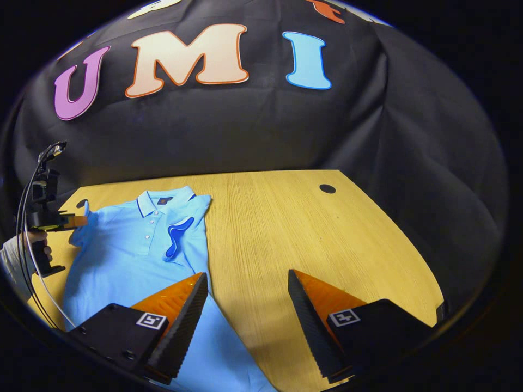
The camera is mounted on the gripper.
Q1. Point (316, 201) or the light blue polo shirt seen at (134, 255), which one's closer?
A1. The light blue polo shirt seen at (134, 255).

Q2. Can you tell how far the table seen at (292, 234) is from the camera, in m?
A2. 0.359 metres.

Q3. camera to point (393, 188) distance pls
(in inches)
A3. 28.0 inches.

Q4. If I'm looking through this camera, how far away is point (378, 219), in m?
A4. 0.408 metres.

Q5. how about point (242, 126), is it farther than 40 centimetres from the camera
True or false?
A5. True.

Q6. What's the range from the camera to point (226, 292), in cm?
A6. 23.4 centimetres.

